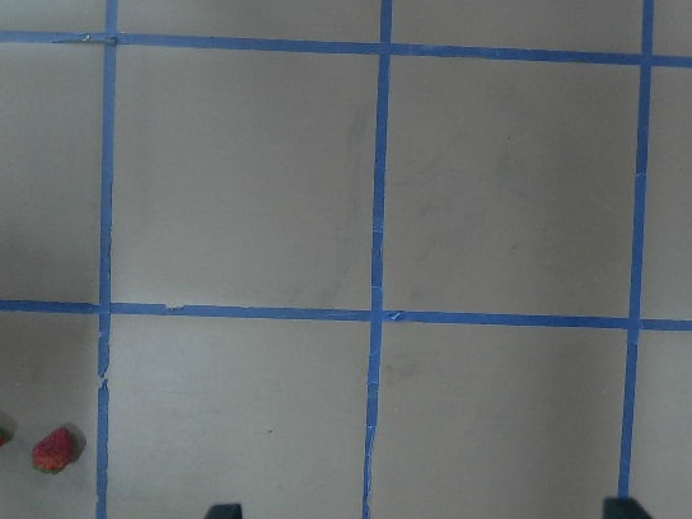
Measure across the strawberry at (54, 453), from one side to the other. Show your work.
True size ≈ 2.9 cm
Edges: (43, 440), (66, 466)
Size in pixels = √((66 − 43)² + (466 − 440)²) = 35 px
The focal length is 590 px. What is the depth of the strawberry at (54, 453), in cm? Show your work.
Distance = focal length × true size ÷ size in pixels = 590 × 2.9 ÷ 35 = 48.9 cm
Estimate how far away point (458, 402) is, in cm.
53.5
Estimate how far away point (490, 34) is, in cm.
52.3
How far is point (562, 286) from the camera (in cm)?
53.4
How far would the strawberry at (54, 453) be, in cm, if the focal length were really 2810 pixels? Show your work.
Distance = focal length × true size ÷ size in pixels = 2810 × 2.9 ÷ 35 = 232.8 cm
